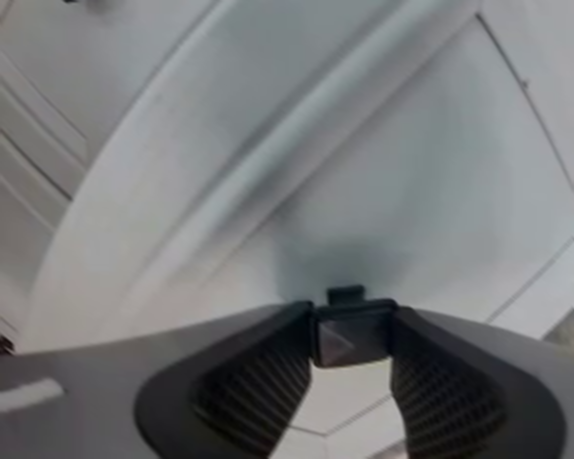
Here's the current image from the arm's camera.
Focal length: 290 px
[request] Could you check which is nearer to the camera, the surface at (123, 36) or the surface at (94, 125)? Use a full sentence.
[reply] Out of the surface at (123, 36) and the surface at (94, 125), closest to the camera is the surface at (123, 36).
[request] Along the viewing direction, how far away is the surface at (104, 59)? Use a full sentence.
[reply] The z-distance from the camera to the surface at (104, 59) is 17.5 centimetres.
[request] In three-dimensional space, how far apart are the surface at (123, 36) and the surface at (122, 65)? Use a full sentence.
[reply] Between the surface at (123, 36) and the surface at (122, 65), the distance is 2.0 centimetres.
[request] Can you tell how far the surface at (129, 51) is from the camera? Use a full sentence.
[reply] The range from the camera to the surface at (129, 51) is 17.3 centimetres.
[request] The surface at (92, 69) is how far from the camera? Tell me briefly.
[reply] The surface at (92, 69) sits 17.8 centimetres from the camera.
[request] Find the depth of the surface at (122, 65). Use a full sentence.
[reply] In camera coordinates, the surface at (122, 65) has a depth of 17.7 centimetres.
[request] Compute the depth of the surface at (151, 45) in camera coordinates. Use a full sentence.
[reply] Looking through the camera, the surface at (151, 45) is about 17.1 centimetres away.
